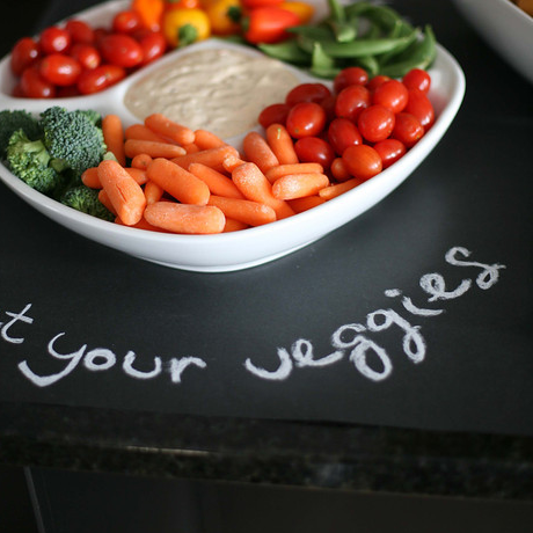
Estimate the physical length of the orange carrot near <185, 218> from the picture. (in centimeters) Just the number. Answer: 5.0
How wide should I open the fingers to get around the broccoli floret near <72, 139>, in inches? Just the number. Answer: 1.9
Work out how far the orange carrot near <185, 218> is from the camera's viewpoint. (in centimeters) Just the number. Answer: 90.4
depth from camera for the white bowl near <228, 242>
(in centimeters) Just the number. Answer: 89.5
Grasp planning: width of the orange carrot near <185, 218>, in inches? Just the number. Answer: 0.7
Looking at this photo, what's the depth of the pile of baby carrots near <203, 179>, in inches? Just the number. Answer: 37.0
